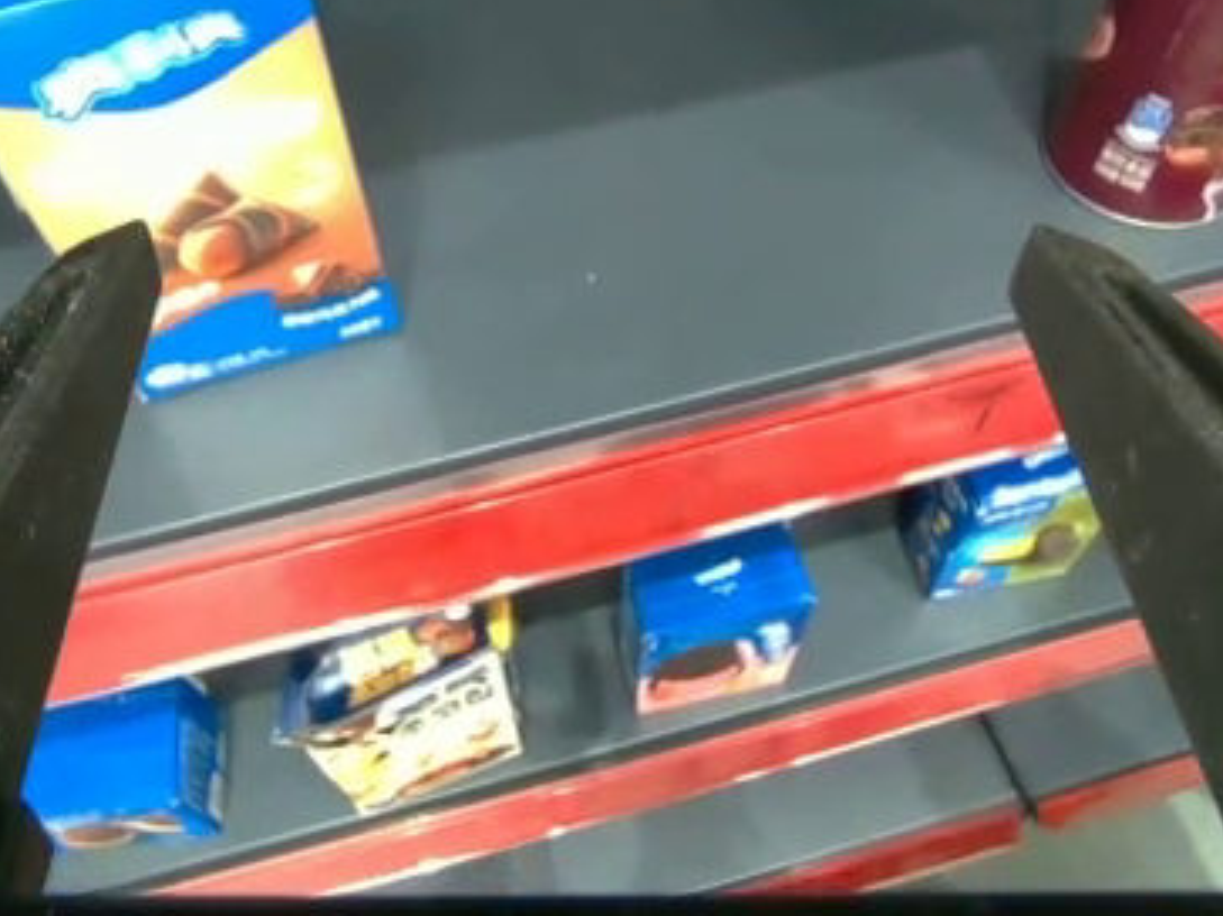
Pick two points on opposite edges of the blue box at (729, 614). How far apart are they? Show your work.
Actual size ≈ 10.3 cm
Edge pixels: (626, 637), (813, 596)
Apparent size = √((813 − 626)² + (637 − 596)²) = 191 px
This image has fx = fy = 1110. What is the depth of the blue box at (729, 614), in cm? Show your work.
Distance = focal length × actual size ÷ apparent size = 1110 × 10.3 ÷ 191 = 59.9 cm
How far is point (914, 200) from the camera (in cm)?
38.4
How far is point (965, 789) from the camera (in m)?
1.031
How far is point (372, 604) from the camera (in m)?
0.344
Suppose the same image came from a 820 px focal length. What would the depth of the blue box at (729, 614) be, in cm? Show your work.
Distance = focal length × actual size ÷ apparent size = 820 × 10.3 ÷ 191 = 44.2 cm
